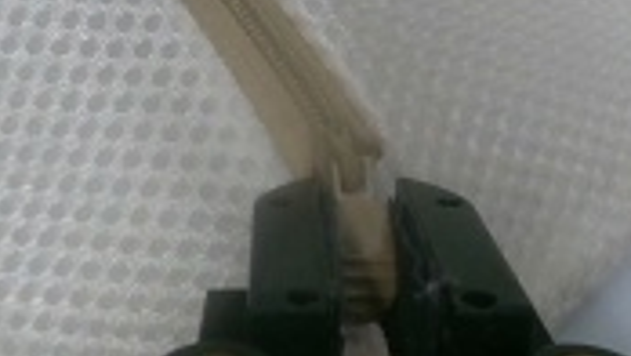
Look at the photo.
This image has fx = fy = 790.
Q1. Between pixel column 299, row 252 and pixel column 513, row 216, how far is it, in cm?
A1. Between pixel column 513, row 216 and pixel column 299, row 252, the distance is 5.0 centimeters.

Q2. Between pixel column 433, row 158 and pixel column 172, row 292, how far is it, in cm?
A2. Between pixel column 172, row 292 and pixel column 433, row 158, the distance is 4.5 centimeters.

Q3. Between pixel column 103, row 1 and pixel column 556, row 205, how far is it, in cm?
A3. Between pixel column 556, row 205 and pixel column 103, row 1, the distance is 7.8 centimeters.

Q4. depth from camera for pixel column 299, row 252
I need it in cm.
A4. In camera coordinates, pixel column 299, row 252 has a depth of 8.7 centimeters.

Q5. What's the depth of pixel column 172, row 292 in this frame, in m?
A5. Pixel column 172, row 292 appears at a camera distance of 0.108 meters.

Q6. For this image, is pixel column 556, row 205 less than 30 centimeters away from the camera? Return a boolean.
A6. true

